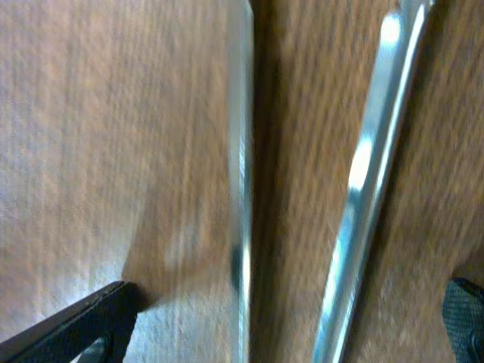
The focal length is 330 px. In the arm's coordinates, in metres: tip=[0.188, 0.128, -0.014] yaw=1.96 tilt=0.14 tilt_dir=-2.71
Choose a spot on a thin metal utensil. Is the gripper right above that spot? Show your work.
Thin metal utensil: pixel (403, 23)
Spot straight below the gripper: (288, 292)
Error right in the image ~ 0.026 m
Error up in the image ~ 0.073 m
Image right, in the arm's axes = (cos(yaw), sin(yaw)) = (cos(1.96), sin(1.96)) = (-0.379, 0.925)
Image up, in the arm's axes = (-sin(yaw), cos(yaw)) = (-0.925, -0.379)
Move = error right * image right + error up * image up = 0.026 * (-0.379, 0.925) + 0.073 * (-0.925, -0.379) = (-0.077, -0.004) m
Goal = tip + move = (0.188, 0.128) + (-0.077, -0.004) = (0.111, 0.124) m
Length of the move = sqrt((-0.077)**2 + (-0.004)**2) = 0.077 m
Lined up (within 0.02 m)? 0.077 >= 0.02, so no
